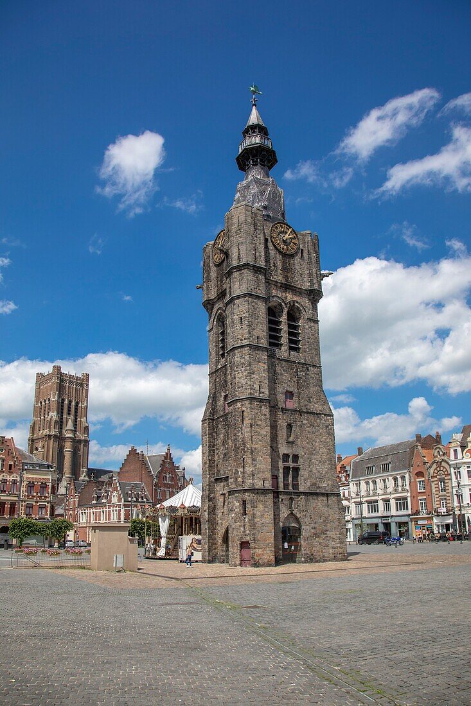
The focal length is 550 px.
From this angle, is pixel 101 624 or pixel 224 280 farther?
pixel 224 280

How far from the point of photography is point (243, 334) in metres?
38.0

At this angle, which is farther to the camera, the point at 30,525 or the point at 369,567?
the point at 30,525

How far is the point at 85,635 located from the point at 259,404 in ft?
84.5

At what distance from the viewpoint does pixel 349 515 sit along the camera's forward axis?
79500mm

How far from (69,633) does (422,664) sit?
6958 millimetres

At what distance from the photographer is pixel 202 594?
19.4 meters

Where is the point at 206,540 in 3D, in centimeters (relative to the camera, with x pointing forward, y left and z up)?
(3891, 203, -1319)

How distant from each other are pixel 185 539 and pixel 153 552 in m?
8.77

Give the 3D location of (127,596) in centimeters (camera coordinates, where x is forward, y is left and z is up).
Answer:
(1834, 357, -807)

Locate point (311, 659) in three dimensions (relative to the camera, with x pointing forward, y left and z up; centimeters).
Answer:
(941, -130, -520)

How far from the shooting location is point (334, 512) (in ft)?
128

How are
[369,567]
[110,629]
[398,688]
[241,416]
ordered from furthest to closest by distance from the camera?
1. [241,416]
2. [369,567]
3. [110,629]
4. [398,688]

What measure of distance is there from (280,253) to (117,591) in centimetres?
2883

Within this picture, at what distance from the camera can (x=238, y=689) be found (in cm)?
772

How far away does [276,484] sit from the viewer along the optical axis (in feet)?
122

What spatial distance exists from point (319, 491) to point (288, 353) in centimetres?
1013

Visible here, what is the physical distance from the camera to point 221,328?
43.2 metres

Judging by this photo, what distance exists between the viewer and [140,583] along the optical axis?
918 inches

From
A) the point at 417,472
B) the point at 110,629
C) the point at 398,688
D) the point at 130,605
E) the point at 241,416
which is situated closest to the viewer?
the point at 398,688

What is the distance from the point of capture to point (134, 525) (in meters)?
62.2

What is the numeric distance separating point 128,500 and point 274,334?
4726 cm

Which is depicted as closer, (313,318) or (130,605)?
(130,605)
